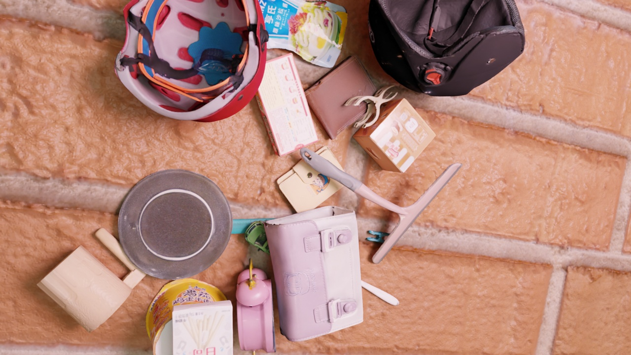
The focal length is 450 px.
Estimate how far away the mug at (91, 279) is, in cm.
68.8
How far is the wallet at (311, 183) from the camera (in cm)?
80.3
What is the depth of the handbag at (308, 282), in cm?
75.0
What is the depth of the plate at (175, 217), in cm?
72.5
